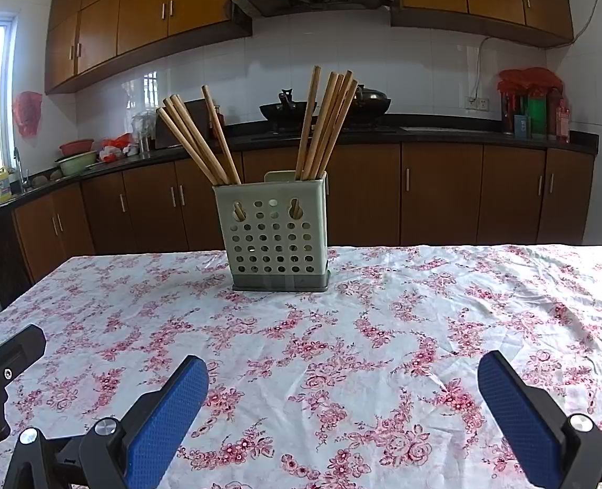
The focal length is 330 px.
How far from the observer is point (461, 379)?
0.237 m

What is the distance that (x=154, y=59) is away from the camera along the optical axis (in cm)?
191.2

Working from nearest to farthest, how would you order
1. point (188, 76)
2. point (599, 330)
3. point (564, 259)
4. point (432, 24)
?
point (599, 330)
point (564, 259)
point (432, 24)
point (188, 76)

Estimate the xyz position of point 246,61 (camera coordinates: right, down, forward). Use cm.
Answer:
(-39.0, -119.5, 187.2)

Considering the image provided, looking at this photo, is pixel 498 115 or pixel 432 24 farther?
pixel 498 115

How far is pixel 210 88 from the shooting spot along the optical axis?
77.22 inches

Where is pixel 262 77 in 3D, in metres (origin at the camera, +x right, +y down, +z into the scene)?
(-0.278, -1.078, 1.899)

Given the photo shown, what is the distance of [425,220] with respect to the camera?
152.2cm

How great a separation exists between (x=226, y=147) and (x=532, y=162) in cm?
160.1

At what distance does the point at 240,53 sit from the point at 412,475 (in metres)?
2.253

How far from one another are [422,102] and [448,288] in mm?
1806

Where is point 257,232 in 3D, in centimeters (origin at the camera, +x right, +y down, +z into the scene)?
(-5.3, -1.4, 39.3)

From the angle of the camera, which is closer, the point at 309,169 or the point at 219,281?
the point at 309,169

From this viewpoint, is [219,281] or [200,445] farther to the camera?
[219,281]

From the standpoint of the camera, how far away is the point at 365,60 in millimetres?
1776

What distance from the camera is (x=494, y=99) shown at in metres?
1.704

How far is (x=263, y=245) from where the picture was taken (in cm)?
40.1

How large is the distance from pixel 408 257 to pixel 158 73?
7.534ft

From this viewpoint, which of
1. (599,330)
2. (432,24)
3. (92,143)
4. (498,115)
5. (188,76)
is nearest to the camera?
(599,330)

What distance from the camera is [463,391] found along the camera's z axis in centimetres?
22.4

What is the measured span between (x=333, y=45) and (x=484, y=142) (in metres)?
1.119

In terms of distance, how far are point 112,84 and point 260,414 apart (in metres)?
2.708

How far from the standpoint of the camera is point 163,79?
1.975 m
